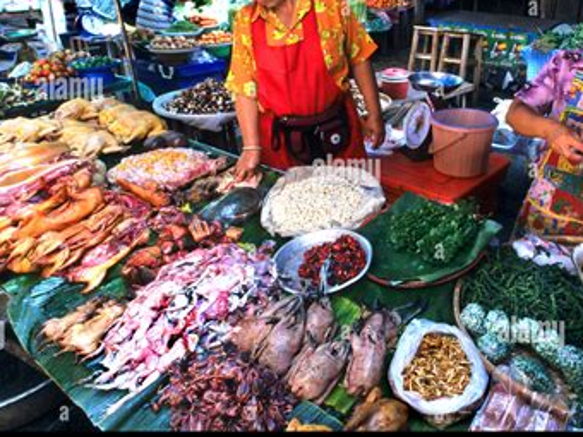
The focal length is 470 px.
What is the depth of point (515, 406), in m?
1.511
